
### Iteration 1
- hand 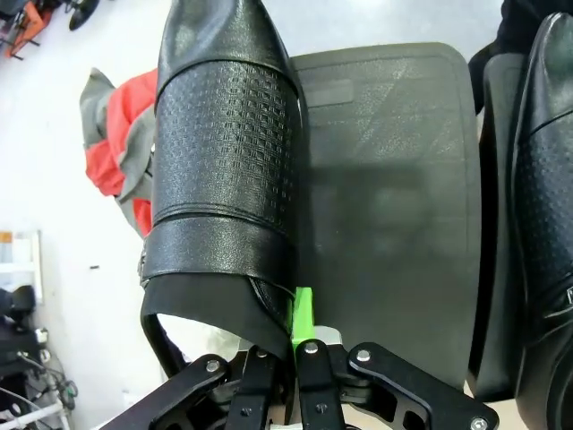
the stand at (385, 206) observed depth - 19.9cm
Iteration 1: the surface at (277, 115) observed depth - 13.6cm
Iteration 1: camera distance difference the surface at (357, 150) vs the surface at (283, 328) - 8.1cm

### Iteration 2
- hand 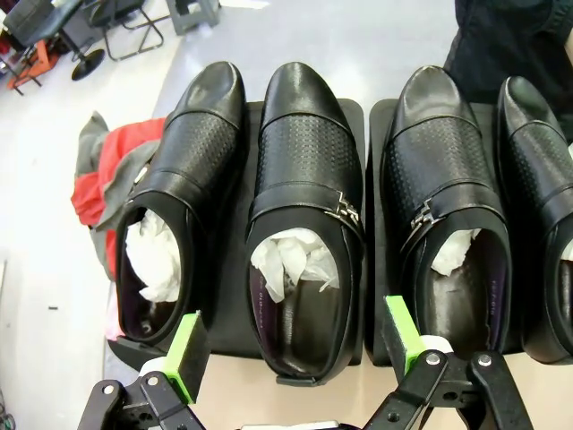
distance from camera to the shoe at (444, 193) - 20.3cm
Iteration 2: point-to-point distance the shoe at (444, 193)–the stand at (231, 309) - 21.5cm
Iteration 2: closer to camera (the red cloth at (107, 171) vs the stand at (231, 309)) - the stand
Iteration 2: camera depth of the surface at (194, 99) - 28.8cm
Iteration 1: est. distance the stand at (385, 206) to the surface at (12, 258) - 261.5cm
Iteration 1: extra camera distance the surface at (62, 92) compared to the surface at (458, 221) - 163.3cm
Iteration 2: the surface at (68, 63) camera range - 235.0cm
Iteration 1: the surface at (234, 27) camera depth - 13.3cm
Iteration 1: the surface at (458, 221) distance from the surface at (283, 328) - 13.6cm
